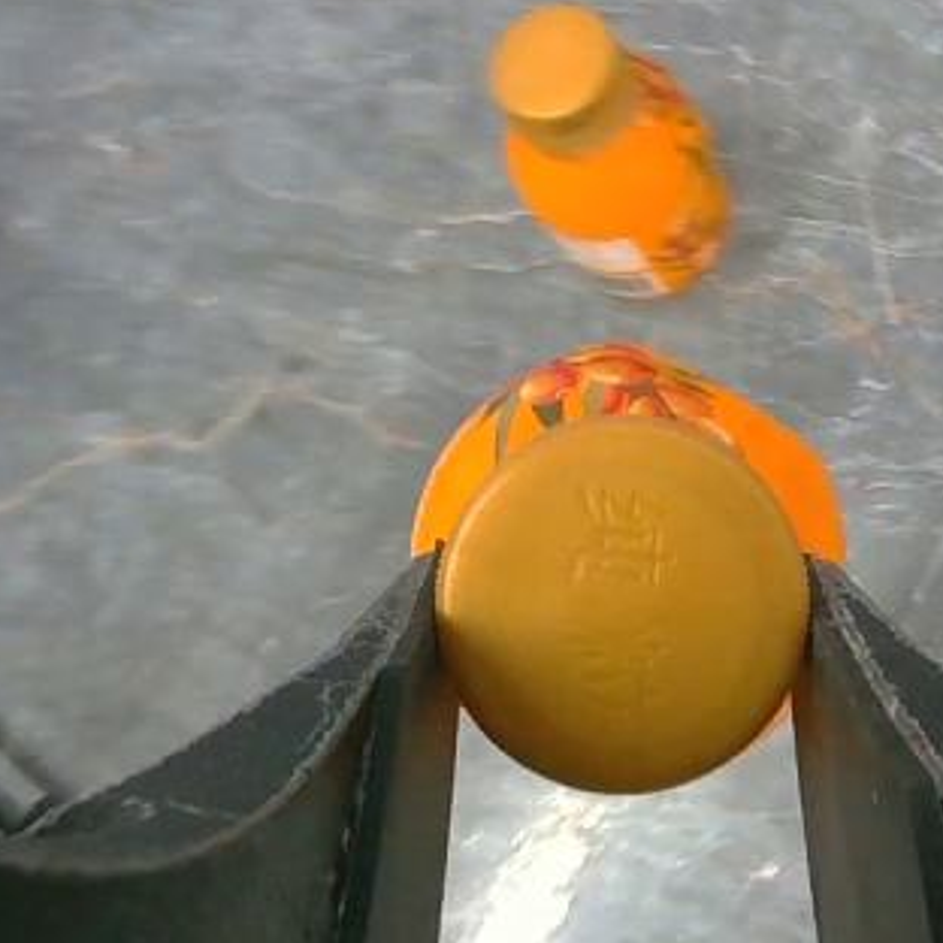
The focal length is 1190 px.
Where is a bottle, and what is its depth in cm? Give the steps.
Pixel: (609, 146)
Endpoints: (535, 213), (678, 88)
Apparent size = √((678 − 535)² + (213 − 88)²) = 190 px
True size ≈ 6.1 cm
Distance from the camera = focal length × true size ÷ apparent size = 1190 × 6.1 ÷ 190 = 38.2 cm
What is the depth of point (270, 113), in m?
0.517
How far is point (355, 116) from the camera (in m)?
0.504
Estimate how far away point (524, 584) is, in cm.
12.0
